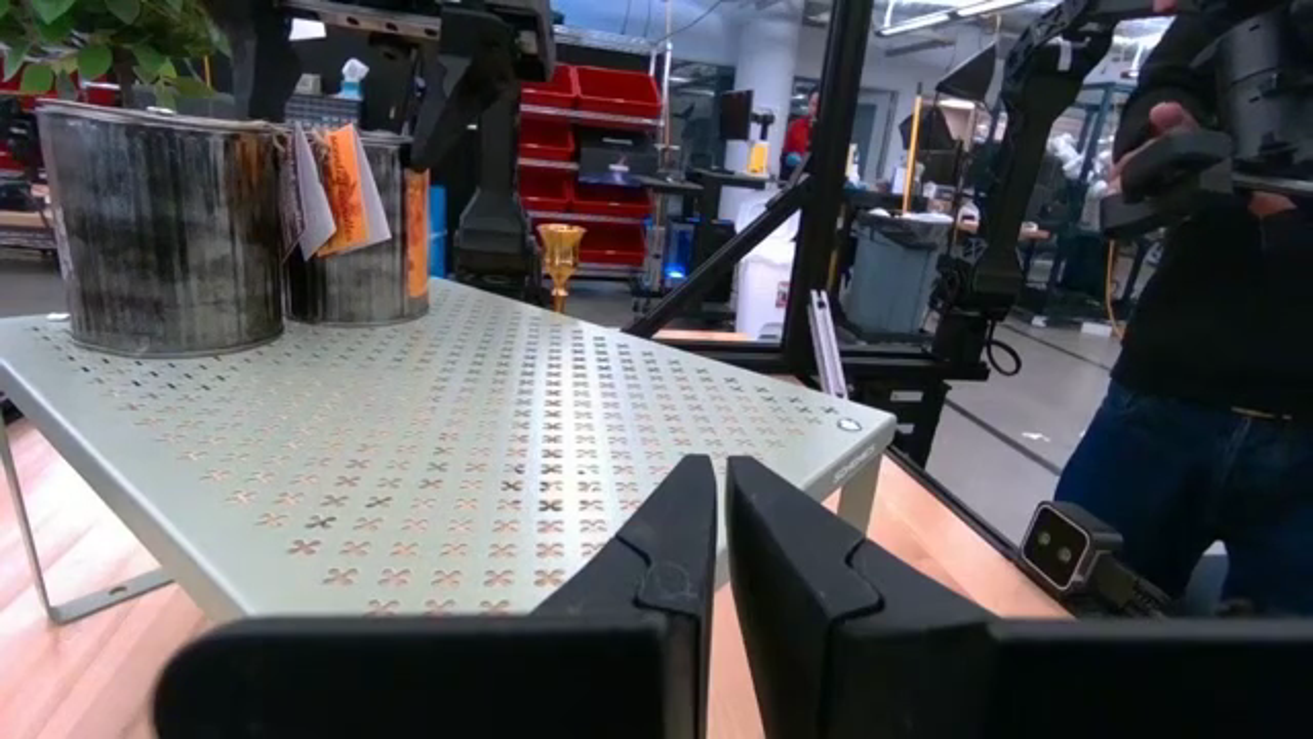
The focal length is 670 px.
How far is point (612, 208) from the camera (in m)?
4.596
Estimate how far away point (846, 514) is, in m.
0.257
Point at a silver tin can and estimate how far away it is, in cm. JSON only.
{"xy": [161, 177], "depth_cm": 24.5}
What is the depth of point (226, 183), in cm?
26.1
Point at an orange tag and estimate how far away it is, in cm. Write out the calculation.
Position in the image: (343, 185)
Opposite edges: (342, 251), (350, 126)
Size in the image = sqrt((350 - 342)^2 + (251 - 126)^2) = 125 px
Actual size: about 5.5 cm
Distance from the camera = focal length * actual size / size in the image = 670 * 5.5 / 125 = 29.5 cm
